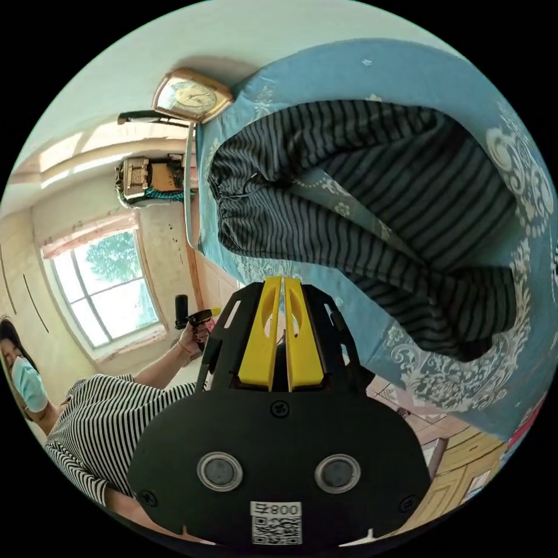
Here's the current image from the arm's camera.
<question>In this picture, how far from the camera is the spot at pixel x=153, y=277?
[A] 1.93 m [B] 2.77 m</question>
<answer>[B] 2.77 m</answer>
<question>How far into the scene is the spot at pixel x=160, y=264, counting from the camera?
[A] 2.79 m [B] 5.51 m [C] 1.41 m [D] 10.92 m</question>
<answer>[A] 2.79 m</answer>
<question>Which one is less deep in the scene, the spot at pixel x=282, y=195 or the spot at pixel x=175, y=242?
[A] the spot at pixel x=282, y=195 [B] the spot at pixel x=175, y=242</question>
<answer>[A] the spot at pixel x=282, y=195</answer>
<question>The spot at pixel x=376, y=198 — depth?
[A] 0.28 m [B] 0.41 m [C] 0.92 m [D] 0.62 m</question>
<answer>[A] 0.28 m</answer>
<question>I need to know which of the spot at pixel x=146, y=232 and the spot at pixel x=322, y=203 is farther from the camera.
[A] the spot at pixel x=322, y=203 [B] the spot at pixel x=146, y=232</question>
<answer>[B] the spot at pixel x=146, y=232</answer>
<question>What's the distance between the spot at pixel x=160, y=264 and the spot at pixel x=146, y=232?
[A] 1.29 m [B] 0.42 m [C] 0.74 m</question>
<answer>[C] 0.74 m</answer>
